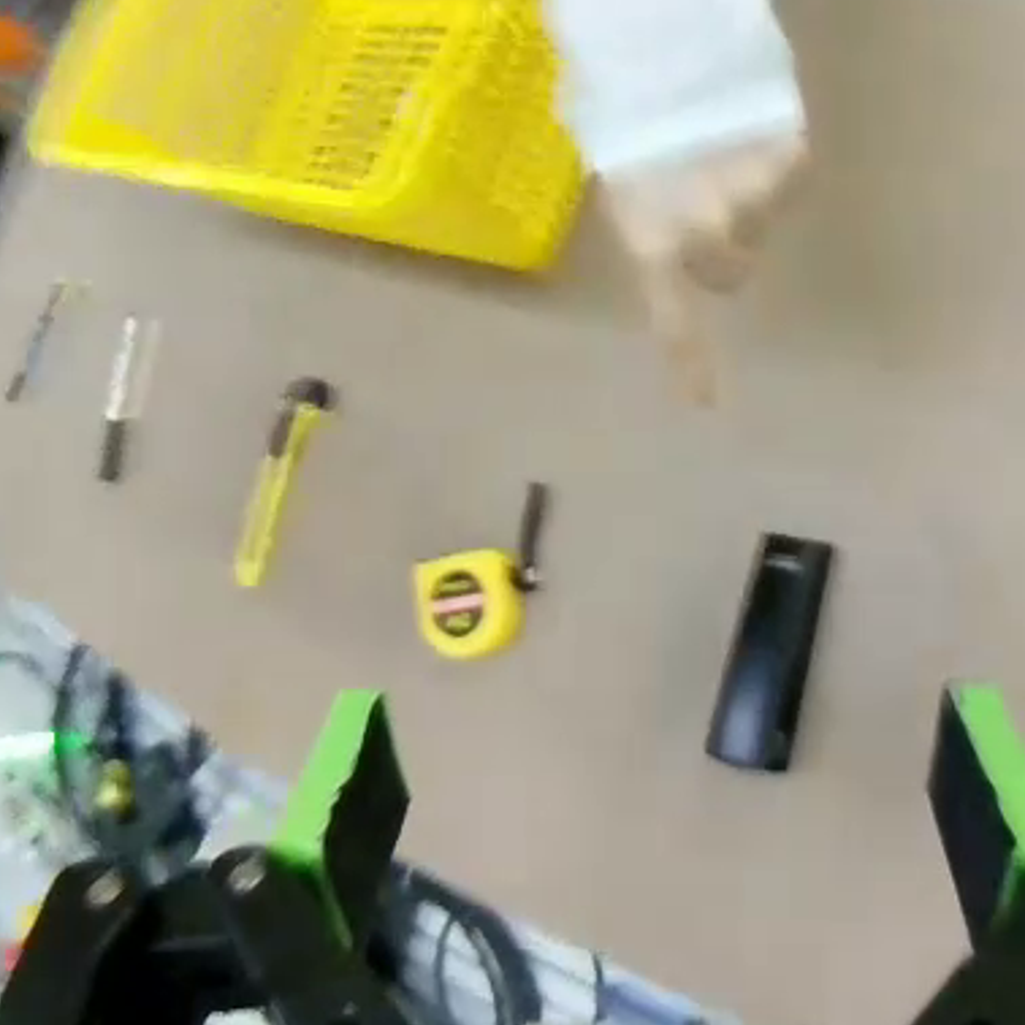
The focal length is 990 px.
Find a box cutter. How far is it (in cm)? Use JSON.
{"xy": [280, 486], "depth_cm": 62.6}
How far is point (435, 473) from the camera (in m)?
0.592
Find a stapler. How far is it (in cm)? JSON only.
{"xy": [771, 649], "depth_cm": 45.2}
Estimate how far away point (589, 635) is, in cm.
53.2
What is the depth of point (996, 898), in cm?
10.9
